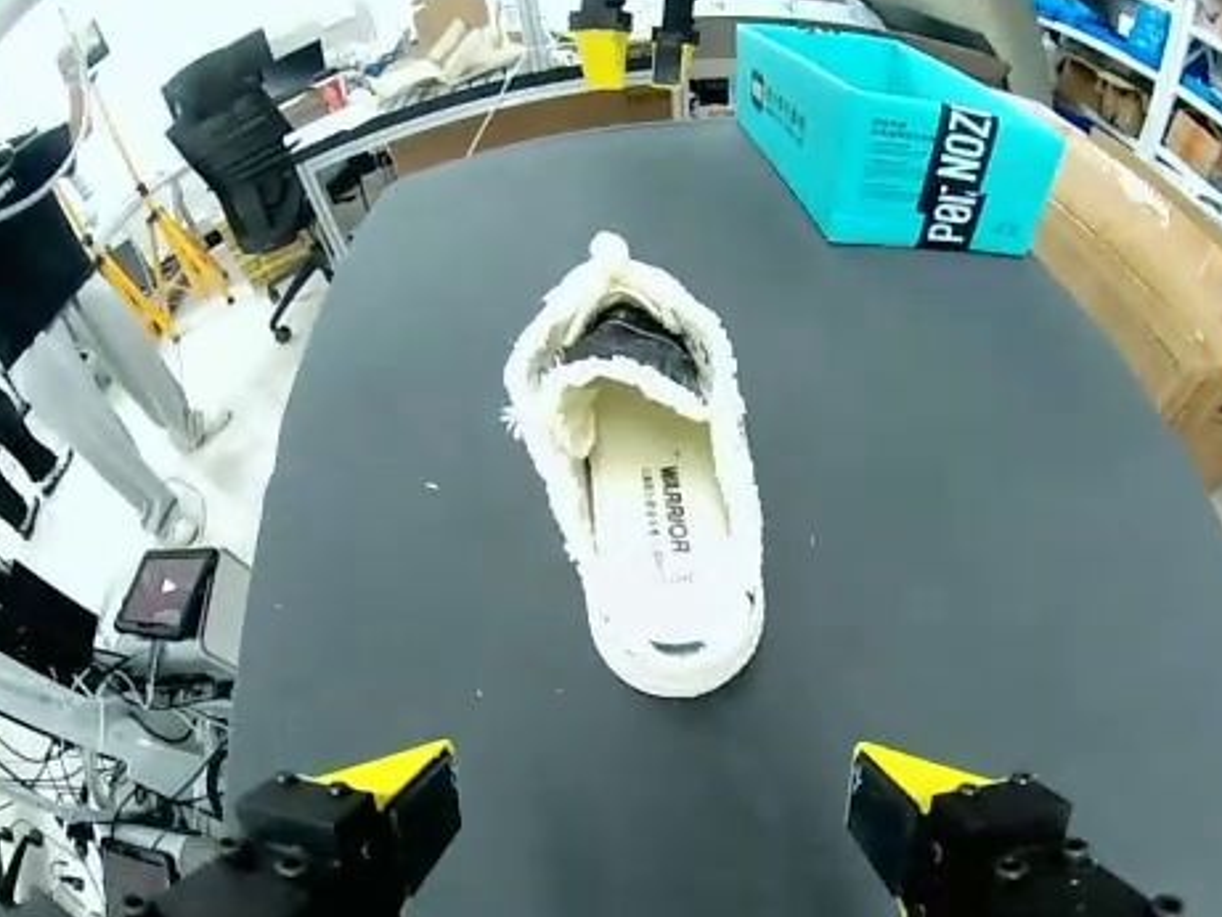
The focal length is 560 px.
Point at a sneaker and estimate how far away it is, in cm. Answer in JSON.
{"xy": [624, 412], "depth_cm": 27.3}
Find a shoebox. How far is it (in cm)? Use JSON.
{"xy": [889, 141], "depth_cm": 31.3}
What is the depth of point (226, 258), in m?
2.07
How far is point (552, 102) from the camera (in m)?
1.04
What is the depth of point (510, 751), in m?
0.23
